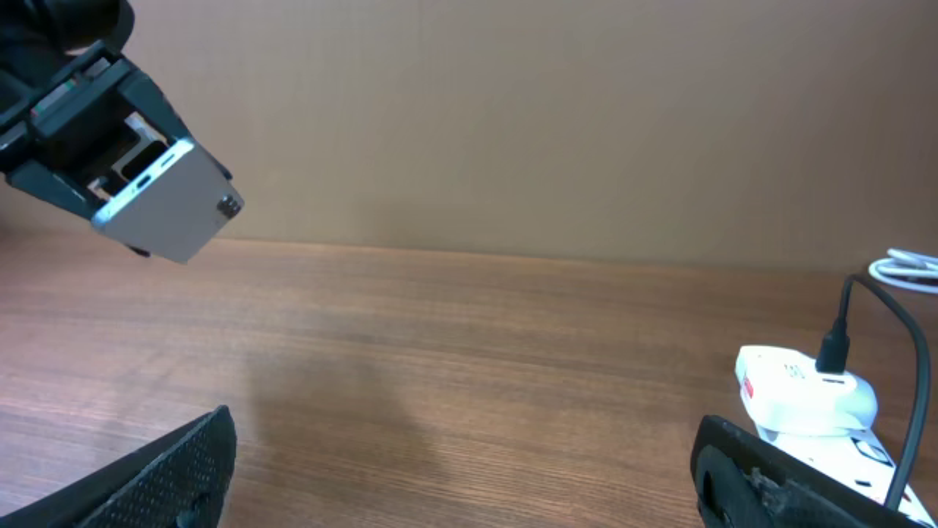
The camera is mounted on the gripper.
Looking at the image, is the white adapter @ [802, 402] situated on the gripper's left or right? right
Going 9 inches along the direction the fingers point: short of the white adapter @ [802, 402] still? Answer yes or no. no
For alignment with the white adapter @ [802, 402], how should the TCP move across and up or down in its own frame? right by 8.2 inches, then down by 5.1 inches
